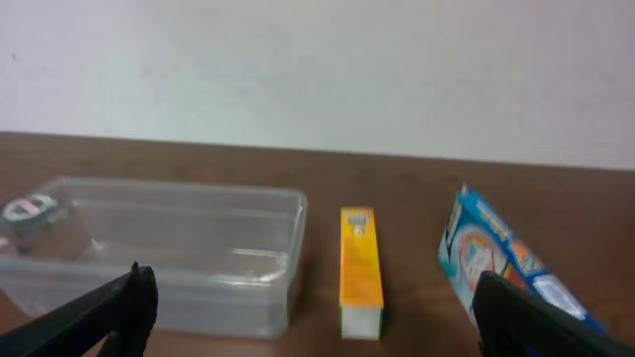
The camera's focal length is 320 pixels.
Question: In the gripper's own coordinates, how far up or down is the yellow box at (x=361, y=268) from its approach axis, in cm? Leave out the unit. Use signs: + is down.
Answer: 15.0

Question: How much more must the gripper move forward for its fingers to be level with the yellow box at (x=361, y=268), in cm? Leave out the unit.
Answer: 18.9

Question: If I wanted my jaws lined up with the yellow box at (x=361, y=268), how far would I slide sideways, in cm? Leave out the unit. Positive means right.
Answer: 4.7

